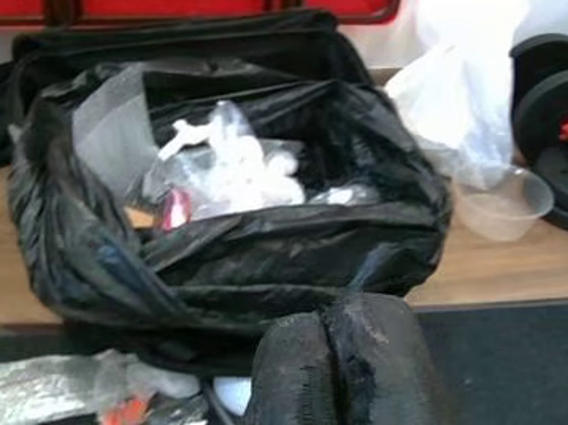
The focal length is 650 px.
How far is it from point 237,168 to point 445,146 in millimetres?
525

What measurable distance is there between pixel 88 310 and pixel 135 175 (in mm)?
246

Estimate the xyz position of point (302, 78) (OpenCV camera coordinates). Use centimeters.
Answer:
(2.7, -19.0, 90.8)

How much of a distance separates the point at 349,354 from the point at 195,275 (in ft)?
2.058

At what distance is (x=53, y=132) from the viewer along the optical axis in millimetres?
730

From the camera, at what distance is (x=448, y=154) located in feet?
3.895

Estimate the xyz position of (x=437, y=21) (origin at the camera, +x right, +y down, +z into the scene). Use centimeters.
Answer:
(29.4, -36.4, 121.7)

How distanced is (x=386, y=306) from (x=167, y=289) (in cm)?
55.7

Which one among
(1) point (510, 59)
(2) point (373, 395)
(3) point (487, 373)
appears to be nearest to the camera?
(2) point (373, 395)

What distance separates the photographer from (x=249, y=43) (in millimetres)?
923

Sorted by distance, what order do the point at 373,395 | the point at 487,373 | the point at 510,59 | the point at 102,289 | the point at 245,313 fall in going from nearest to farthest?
1. the point at 373,395
2. the point at 102,289
3. the point at 245,313
4. the point at 487,373
5. the point at 510,59

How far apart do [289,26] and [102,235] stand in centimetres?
46.4

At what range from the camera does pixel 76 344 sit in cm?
82.9

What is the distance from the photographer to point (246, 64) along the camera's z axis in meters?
0.896

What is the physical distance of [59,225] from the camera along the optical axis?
64.5 centimetres

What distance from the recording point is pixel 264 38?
929mm

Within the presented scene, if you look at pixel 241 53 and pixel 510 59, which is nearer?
pixel 241 53

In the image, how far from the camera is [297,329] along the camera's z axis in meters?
0.087

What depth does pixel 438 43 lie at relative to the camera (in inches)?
48.13

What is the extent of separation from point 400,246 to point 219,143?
0.267m

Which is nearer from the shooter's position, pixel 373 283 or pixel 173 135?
pixel 373 283

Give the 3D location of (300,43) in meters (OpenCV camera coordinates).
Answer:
(0.026, -0.250, 0.950)
